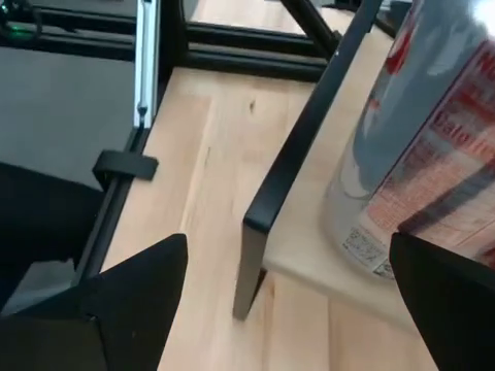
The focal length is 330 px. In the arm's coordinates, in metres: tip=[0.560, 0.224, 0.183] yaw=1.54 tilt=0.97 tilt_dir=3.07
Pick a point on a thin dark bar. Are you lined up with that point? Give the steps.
Thin dark bar: pixel (308, 25)
Going straight down, the gripper lands at: (262, 344)
Offset right in the picture ≈ 0.047 m
Offset up in the picture ≈ 0.307 m
Picture right, in the arm's axes = (cos(yaw), sin(yaw)) = (cos(1.54), sin(1.54)) = (0.031, 1.000)
Picture up, in the arm's axes = (-sin(yaw), cos(yaw)) = (-1.000, 0.031)
Move = offset right × picture right + offset up × picture up = 0.047 × (0.031, 1.000) + 0.307 × (-1.000, 0.031) = (-0.306, 0.057) m
Target = tip + move = (0.560, 0.224) + (-0.306, 0.057) = (0.254, 0.281) m
Distance to move = √((-0.306)² + 0.057²) = 0.311 m
Lined up (within 0.02 m)? 0.311 ≥ 0.02, so no
